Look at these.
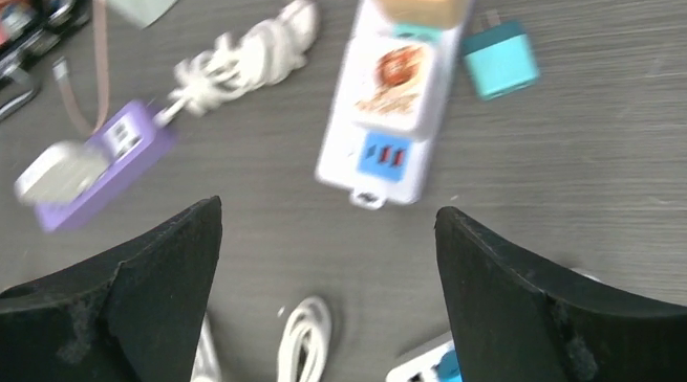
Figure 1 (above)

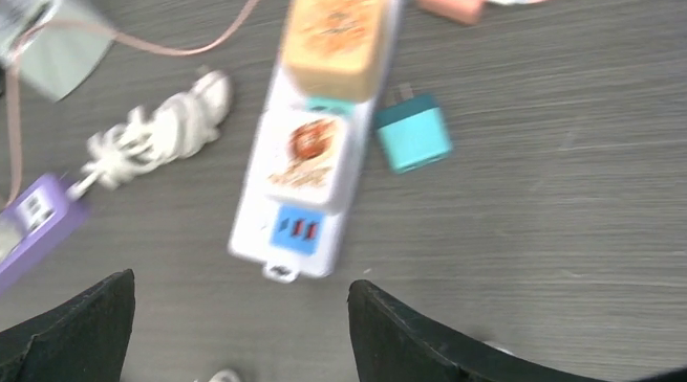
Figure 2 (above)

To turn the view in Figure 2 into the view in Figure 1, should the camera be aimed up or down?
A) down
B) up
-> A
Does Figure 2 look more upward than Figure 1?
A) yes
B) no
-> A
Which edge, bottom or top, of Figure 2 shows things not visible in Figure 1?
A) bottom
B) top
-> B
